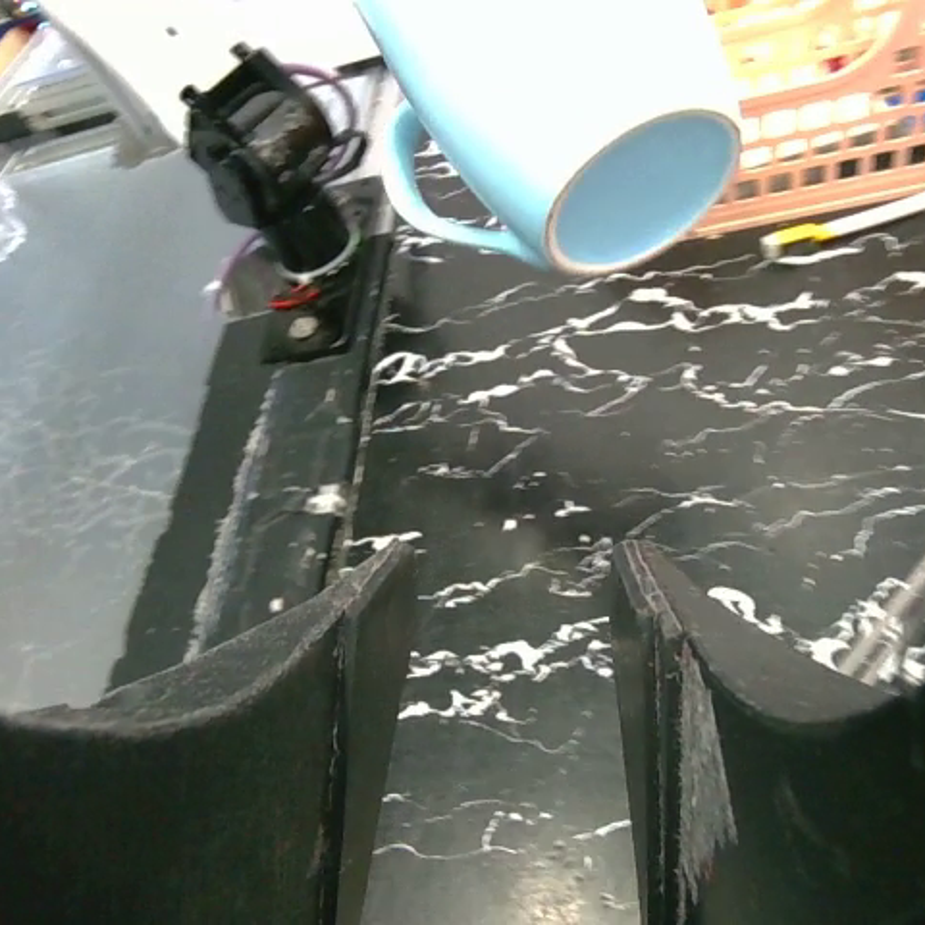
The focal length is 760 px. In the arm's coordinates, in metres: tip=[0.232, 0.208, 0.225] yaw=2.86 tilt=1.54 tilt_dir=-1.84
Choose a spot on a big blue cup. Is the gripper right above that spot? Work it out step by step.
Big blue cup: pixel (584, 116)
Where the gripper would land: (646, 809)
Gap right in the picture ≈ 0.025 m, ignoring height (the point only appears left of the landing spot because of the viewpoint)
Gap up in the picture ≈ 0.083 m
Picture right, in the arm's axes = (cos(yaw), sin(yaw)) = (cos(2.86), sin(2.86)) = (-0.961, 0.278)
Picture up, in the arm's axes = (-sin(yaw), cos(yaw)) = (-0.278, -0.961)
Move = gap right × picture right + gap up × picture up = 0.025 × (-0.961, 0.278) + 0.083 × (-0.278, -0.961) = (-0.047, -0.073) m
Goal = tip + move = (0.232, 0.208) + (-0.047, -0.073) = (0.185, 0.135) m
Length of the move = √((-0.047)² + (-0.073)²) = 0.087 m
Lined up (within 0.02 m)? 0.087 ≥ 0.02, so no
